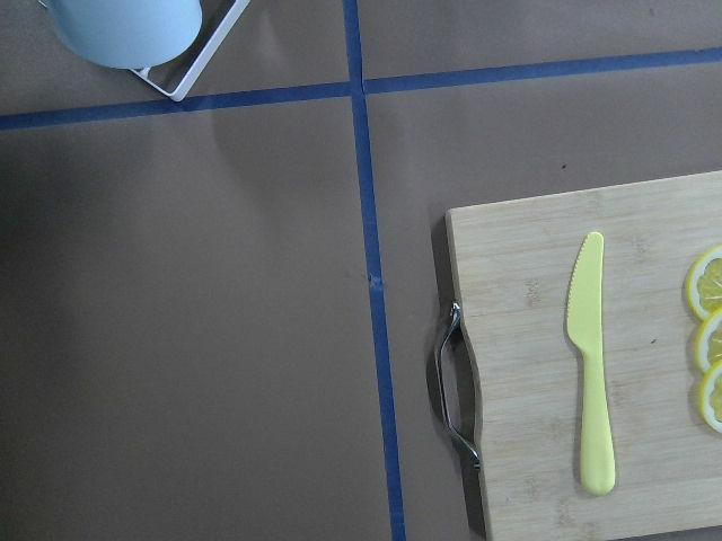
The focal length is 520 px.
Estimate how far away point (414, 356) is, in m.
0.366
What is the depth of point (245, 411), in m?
0.366
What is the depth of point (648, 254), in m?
0.351
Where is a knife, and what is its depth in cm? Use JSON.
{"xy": [598, 473], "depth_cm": 35.5}
